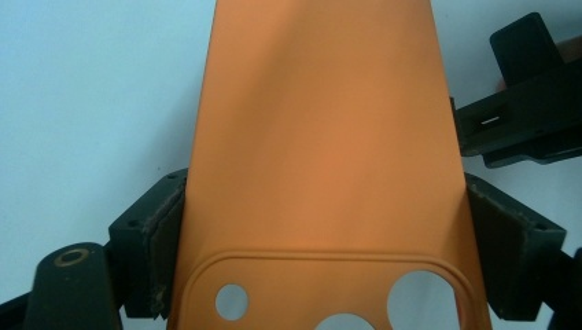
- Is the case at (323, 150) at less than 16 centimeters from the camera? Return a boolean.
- True
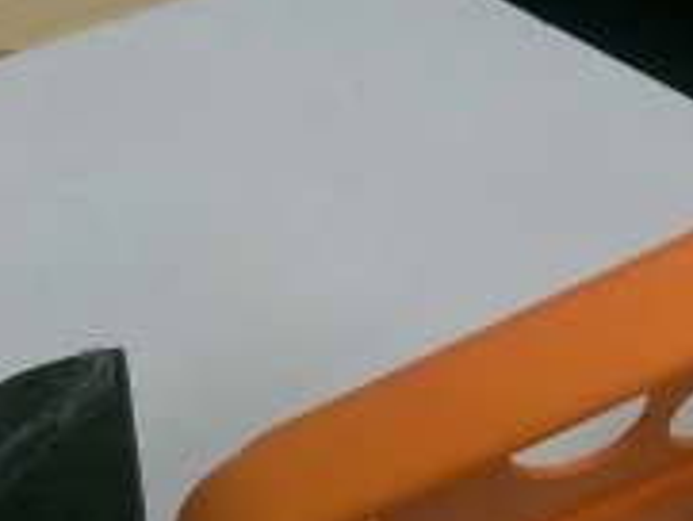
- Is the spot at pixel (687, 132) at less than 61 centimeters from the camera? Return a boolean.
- True
